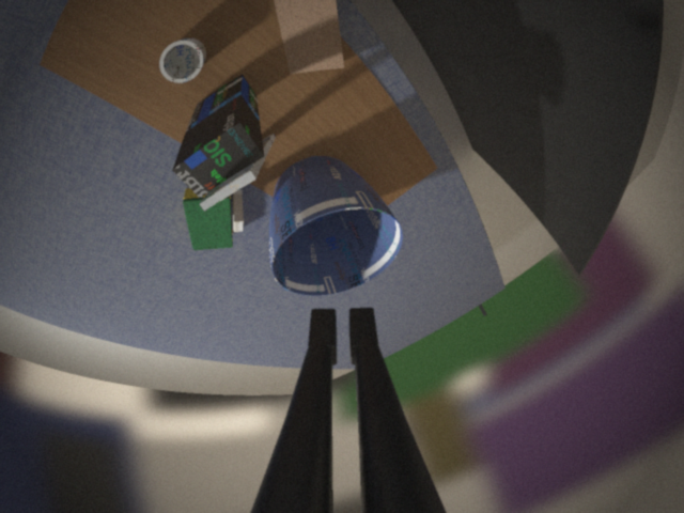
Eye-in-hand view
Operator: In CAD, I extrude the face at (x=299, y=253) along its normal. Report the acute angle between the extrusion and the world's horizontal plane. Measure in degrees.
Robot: 9 deg
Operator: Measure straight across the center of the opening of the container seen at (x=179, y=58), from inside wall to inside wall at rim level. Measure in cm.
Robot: 3.4 cm
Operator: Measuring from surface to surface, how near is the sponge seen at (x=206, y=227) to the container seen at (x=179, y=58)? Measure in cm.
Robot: 14.7 cm
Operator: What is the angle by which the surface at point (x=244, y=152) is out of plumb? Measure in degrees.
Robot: 90 deg
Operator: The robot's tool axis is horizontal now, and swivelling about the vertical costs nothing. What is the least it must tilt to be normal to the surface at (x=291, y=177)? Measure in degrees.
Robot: 12 deg
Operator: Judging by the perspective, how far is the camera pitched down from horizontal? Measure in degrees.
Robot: 35 deg
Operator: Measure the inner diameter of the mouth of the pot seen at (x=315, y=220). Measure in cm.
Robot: 15.2 cm
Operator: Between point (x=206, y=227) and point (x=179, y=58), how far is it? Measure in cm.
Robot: 21.6 cm
